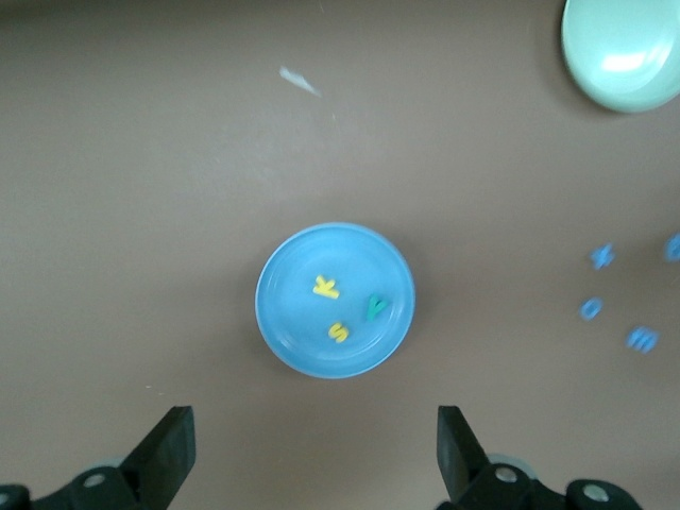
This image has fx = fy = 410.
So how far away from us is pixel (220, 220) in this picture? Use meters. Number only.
0.510
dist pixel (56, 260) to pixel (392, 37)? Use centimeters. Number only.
49.2
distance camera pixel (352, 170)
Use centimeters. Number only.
51.8
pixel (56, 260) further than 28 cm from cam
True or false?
True.
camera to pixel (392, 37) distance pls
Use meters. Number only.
0.500
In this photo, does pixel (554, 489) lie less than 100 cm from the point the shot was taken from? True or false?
True.
